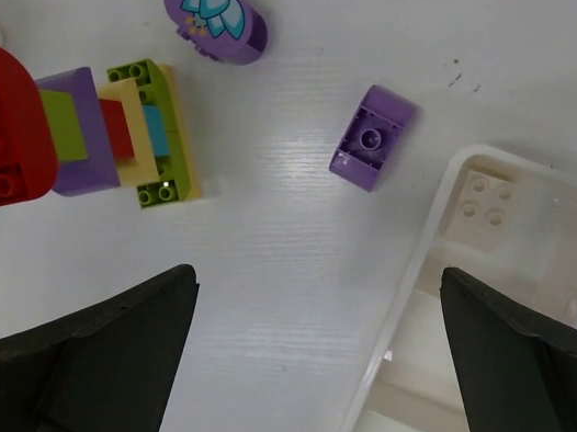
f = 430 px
> How far sideways must you move the gripper to be aligned with the red lego @ 14,160?
a. right: 123 mm b. left: 123 mm
b
> How close are the fingertips to the purple brick @ 383,114, distance-wise?
a. 314 mm b. 147 mm c. 69 mm d. 672 mm
b
> How far are you from the lime green lego @ 66,131? Measure from the fingertips.
a. 287 mm b. 580 mm c. 142 mm
c
> What is the remaining forward travel for the fingers to reach the red lego @ 14,160?
a. 26 mm b. 47 mm
b
